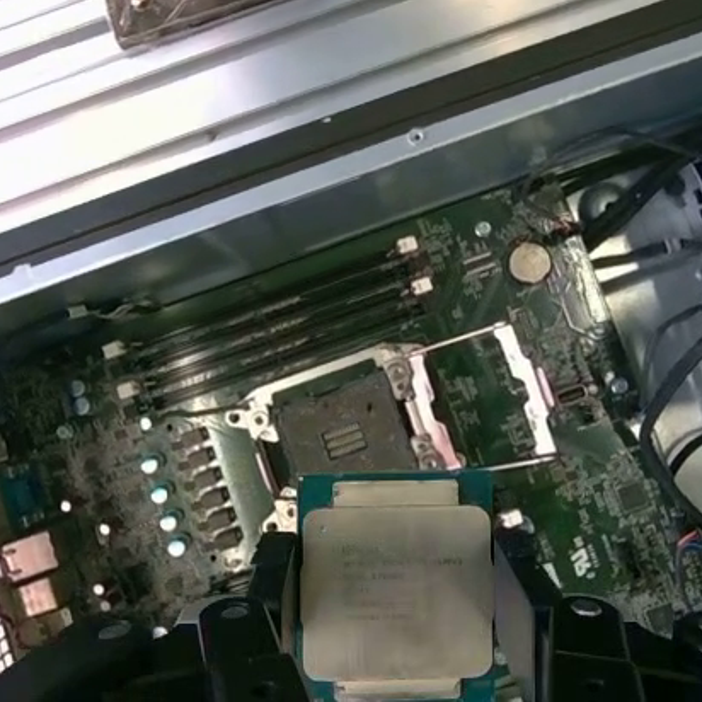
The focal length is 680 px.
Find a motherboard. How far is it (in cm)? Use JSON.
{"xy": [447, 339], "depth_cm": 33.0}
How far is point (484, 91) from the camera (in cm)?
18.7
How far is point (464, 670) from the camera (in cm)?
15.1
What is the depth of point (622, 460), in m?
0.325
